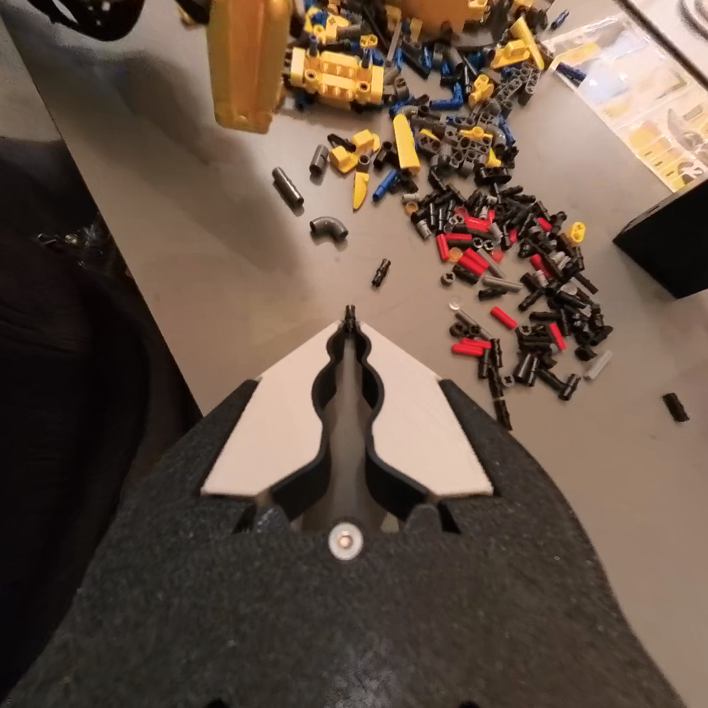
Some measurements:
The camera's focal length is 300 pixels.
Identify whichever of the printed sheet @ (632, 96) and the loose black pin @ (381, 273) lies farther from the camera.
printed sheet

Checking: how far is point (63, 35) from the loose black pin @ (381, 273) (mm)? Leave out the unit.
243

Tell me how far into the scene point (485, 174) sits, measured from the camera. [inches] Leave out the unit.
7.6

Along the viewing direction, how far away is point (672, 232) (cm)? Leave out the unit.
17.5

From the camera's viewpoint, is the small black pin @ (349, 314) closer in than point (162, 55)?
Yes.

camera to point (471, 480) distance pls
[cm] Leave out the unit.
6.7

